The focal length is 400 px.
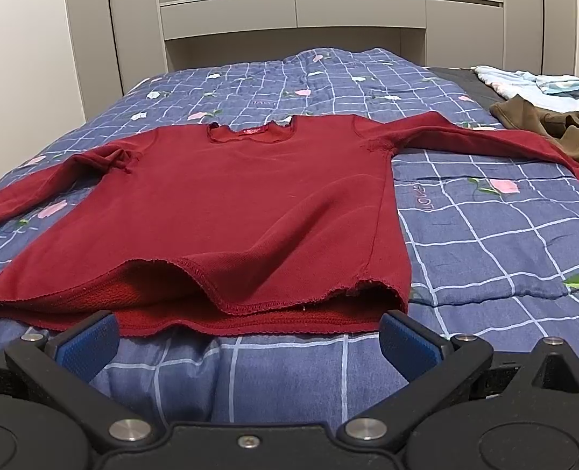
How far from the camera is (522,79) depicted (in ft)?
3.64

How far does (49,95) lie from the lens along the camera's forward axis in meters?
1.62

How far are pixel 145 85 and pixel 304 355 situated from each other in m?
1.28

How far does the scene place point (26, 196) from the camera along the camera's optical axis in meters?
0.46

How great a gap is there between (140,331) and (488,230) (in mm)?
281

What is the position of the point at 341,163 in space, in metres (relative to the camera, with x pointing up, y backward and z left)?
(0.081, -0.454, -0.060)

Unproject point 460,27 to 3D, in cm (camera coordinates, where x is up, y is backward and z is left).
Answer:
(102.8, -171.8, -89.6)

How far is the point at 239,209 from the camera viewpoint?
0.39 metres

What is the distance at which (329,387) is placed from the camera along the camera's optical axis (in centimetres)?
20.2

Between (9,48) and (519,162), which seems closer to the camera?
(519,162)

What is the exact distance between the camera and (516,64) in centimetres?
179.1

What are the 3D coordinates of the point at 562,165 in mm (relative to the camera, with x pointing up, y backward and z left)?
(78, -405, -335)

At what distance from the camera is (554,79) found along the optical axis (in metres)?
1.08

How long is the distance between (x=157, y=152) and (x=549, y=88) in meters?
1.12

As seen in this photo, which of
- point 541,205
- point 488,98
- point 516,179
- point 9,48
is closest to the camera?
point 541,205

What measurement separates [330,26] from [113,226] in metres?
1.78

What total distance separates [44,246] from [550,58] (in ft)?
7.97

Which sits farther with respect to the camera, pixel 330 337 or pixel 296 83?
pixel 296 83

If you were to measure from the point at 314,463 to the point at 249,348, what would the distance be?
0.572 feet

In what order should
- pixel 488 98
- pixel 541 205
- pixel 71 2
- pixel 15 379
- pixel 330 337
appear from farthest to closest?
pixel 71 2 → pixel 488 98 → pixel 541 205 → pixel 330 337 → pixel 15 379

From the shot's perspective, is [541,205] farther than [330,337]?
Yes

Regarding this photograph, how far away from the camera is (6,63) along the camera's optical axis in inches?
50.36

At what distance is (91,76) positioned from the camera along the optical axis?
6.072 feet
